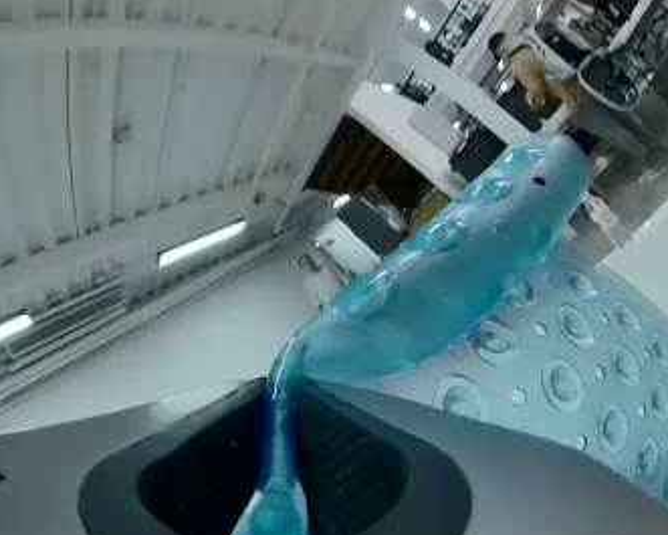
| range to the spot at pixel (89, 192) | 1.71 m |
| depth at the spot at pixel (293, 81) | 2.56 m |
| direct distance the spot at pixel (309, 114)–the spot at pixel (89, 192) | 2.53 m |
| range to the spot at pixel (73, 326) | 2.26 m |
